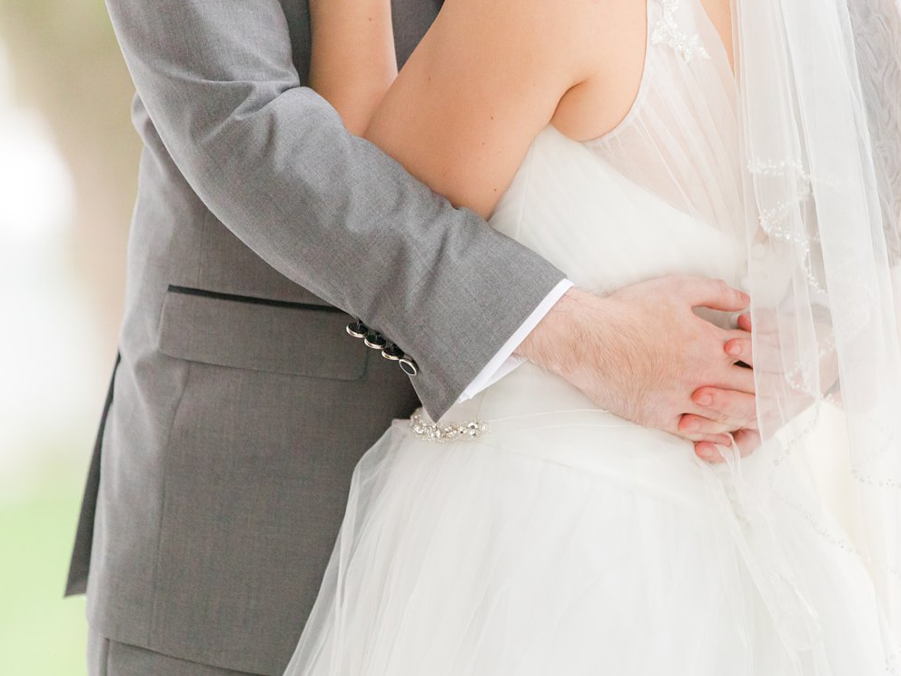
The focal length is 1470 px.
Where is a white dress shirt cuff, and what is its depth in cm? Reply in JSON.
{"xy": [512, 344], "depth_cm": 96.6}
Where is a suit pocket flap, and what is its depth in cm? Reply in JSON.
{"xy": [258, 336], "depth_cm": 112.9}
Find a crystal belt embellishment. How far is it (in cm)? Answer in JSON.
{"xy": [444, 430], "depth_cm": 102.4}
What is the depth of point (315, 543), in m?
1.135
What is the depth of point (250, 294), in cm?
113.3
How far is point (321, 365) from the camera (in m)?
1.127
